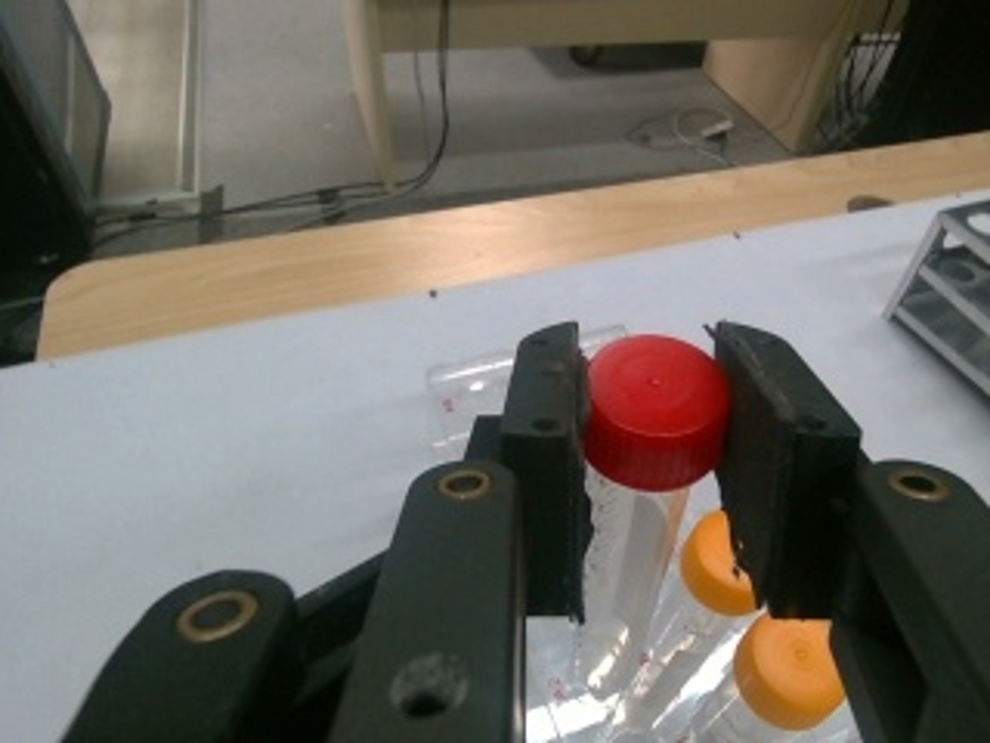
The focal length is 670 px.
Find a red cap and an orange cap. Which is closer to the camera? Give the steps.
Red cap: at (654, 438), depth ≈ 9.5 cm
Orange cap: at (716, 583), depth ≈ 13.2 cm
Compare the depths: 9.5 < 13.2
Closer: red cap
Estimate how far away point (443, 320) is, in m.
0.36
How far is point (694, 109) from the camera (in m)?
2.07
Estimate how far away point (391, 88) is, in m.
1.97
